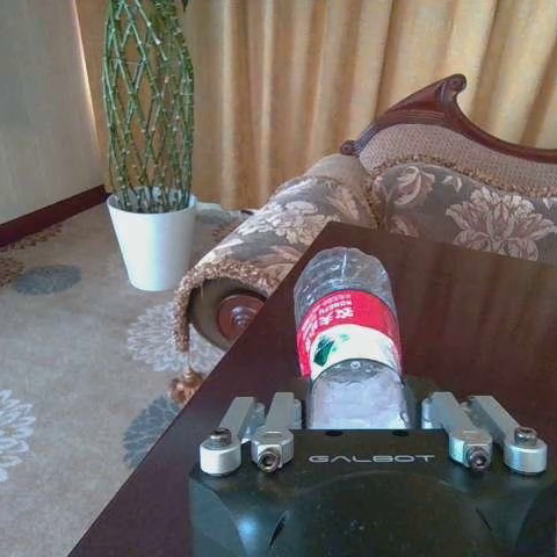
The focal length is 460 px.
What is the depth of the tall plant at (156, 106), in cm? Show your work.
Physical size ≈ 29.1 cm
Opposite edges: (105, 106), (193, 106)
Apparent size = 193 - 105 = 88 px
Depth = focal length * physical size / apparent size = 460 * 29.1 / 88 = 152.1 cm
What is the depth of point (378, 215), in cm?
137.4
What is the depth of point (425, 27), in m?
1.874
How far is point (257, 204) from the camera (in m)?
2.386
